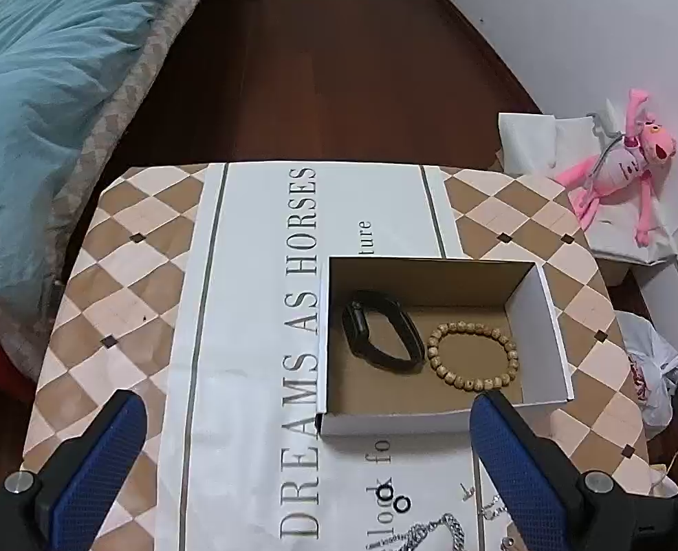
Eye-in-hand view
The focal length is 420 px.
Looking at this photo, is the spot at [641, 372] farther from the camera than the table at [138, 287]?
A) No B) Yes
B
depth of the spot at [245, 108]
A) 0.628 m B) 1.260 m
B
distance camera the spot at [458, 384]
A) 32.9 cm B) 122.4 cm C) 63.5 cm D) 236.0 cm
A
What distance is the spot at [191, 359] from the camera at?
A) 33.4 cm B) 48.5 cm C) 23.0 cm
A
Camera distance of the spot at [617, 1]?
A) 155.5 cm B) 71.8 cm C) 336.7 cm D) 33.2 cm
B
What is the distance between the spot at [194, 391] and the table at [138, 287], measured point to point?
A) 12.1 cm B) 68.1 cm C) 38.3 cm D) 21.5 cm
A
